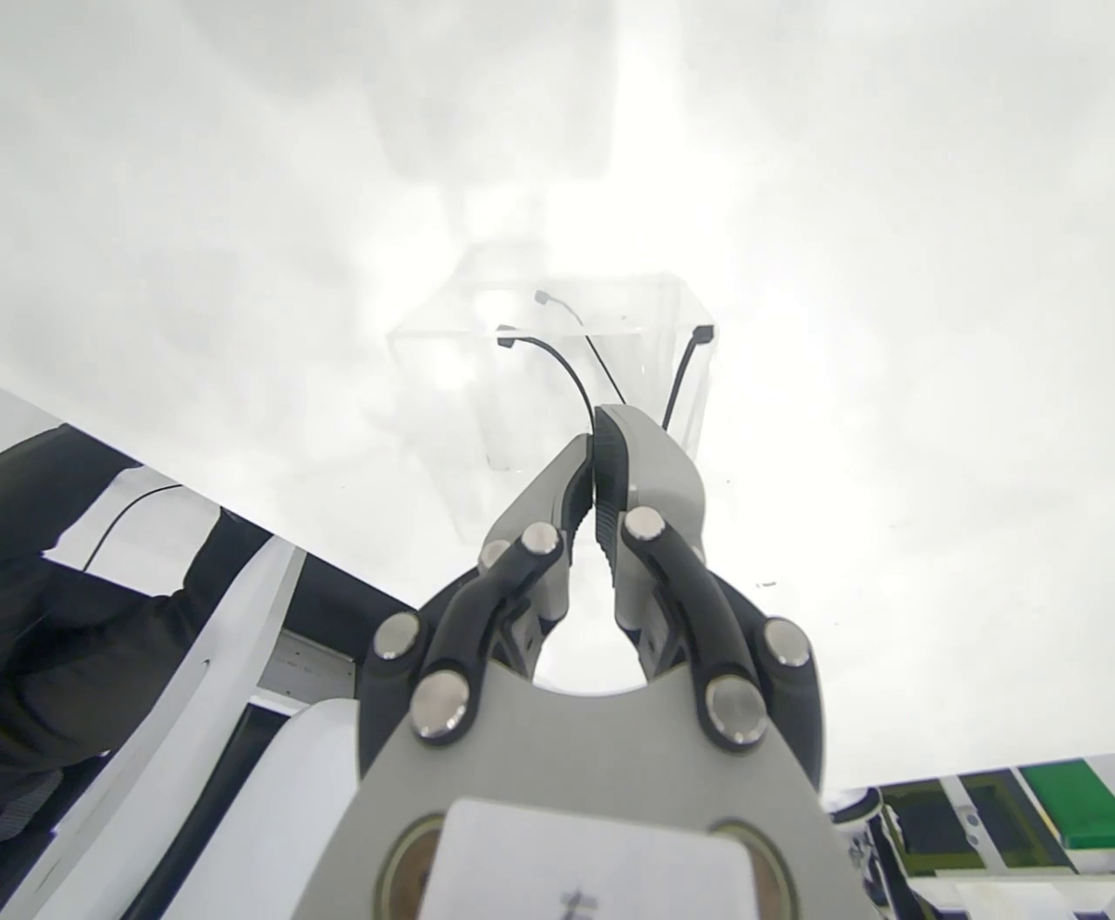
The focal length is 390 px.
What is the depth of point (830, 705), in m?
0.354
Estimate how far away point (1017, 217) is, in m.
0.127
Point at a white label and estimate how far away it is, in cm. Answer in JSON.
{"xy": [505, 861], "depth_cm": 4.3}
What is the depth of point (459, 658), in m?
0.063
